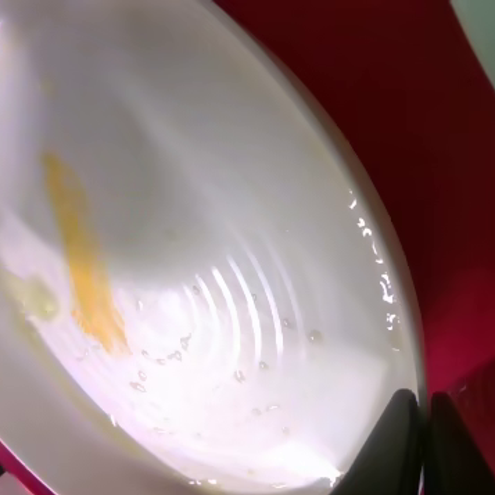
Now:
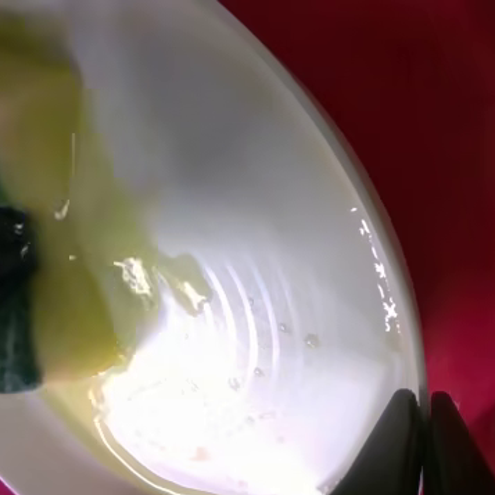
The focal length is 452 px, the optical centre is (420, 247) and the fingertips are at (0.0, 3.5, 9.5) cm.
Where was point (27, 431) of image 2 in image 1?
[35, 400]
